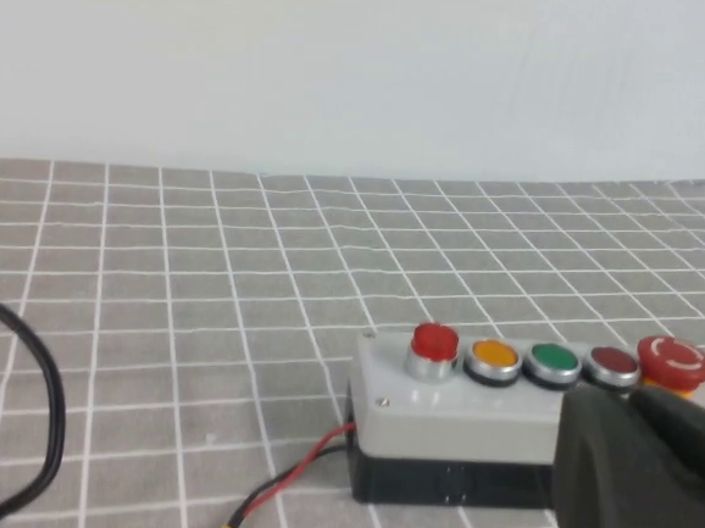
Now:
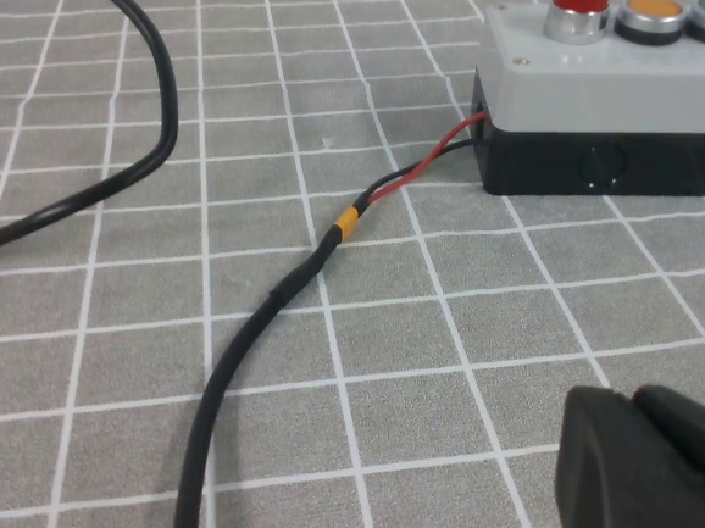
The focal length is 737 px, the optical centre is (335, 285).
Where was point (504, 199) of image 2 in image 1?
[370, 508]
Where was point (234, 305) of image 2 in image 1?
out of view
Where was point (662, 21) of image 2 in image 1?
[501, 371]
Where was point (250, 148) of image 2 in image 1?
[135, 442]
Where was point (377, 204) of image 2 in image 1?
[252, 515]
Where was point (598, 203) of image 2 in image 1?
[453, 515]
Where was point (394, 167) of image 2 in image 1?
[271, 470]
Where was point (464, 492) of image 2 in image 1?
out of view
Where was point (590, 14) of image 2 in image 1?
[442, 362]
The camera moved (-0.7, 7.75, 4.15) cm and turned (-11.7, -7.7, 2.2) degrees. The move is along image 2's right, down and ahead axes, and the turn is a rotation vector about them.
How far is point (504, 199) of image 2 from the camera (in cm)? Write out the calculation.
Match in image 1: (370, 508)
Lens distortion: small
Without the rotation = (370, 508) rotated by (11.7, 7.7, -2.2) degrees = (473, 350)
Disparity in y = 350 - 199 = 151 px
Pixels from centre = 350 - 285 = 65 px
Depth = (focal length * move down - pixels from centre * move ahead) / disparity = (737 * 7.75 - 65 * 4.15) / 151 = (5711.75 - 269.75) / 151 = 5442 / 151 = 36.0 cm
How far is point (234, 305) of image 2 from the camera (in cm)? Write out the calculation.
Match in image 1: out of view, so can't triangulate
Estimated depth ≈ 30.7 cm
